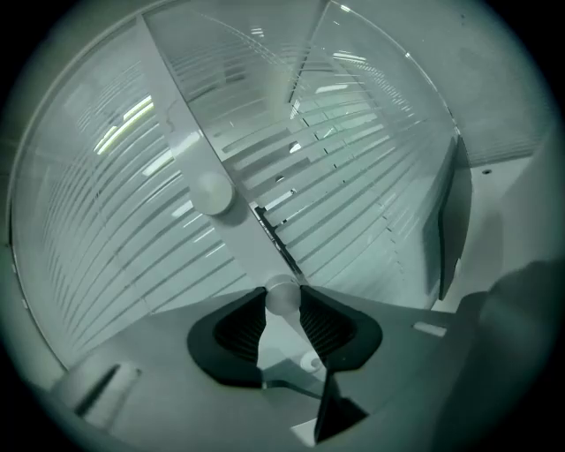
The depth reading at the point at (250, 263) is 10 cm.
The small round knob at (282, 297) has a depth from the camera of 10 cm.
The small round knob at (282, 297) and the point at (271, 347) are 9 cm apart.
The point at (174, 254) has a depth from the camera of 12 cm.
